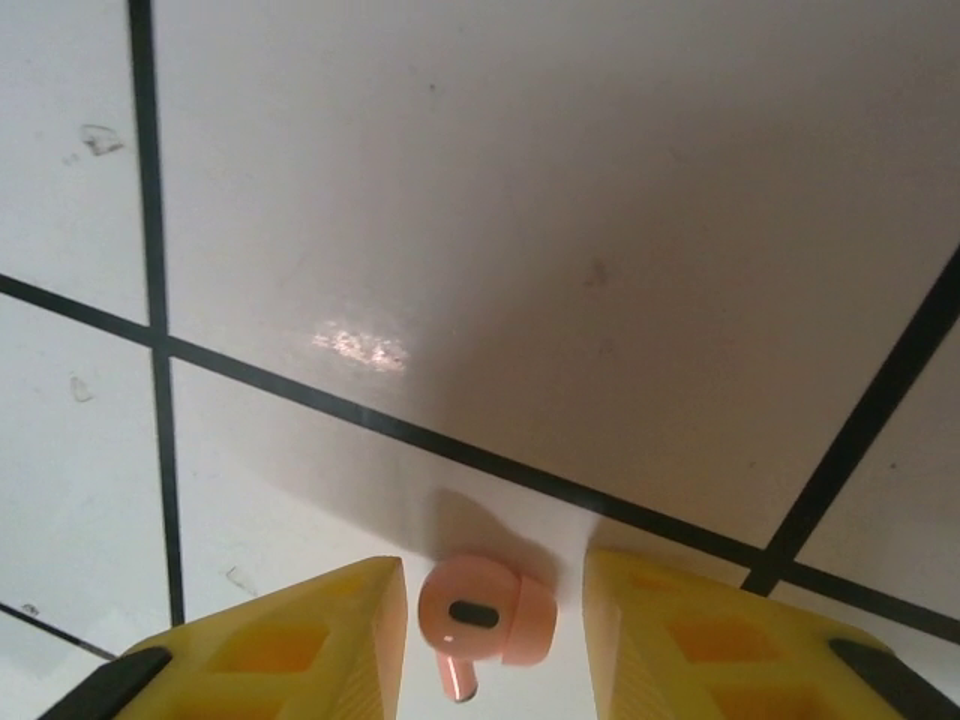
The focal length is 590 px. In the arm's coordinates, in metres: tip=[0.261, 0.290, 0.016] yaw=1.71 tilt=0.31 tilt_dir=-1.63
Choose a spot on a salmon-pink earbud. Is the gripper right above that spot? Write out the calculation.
Salmon-pink earbud: at (482, 611)
Spot straight below the gripper: (492, 584)
Offset right in the picture ≈ 0.000 m
Offset up in the picture ≈ -0.002 m
Picture right, in the arm's axes = (cos(yaw), sin(yaw)) = (cos(1.71), sin(1.71)) = (-0.139, 0.990)
Picture up, in the arm's axes = (-sin(yaw), cos(yaw)) = (-0.990, -0.139)
Move = offset right × picture right + offset up × picture up = 0.000 × (-0.139, 0.990) + (-0.002) × (-0.990, -0.139) = (0.002, 0.000) m
Goal = tip + move = (0.261, 0.290) + (0.002, 0.000) = (0.263, 0.290) m
Length of the move = √(0.002² + 0.000²) = 0.002 m
Lined up (within 0.02 m)? 0.002 < 0.02, so yes
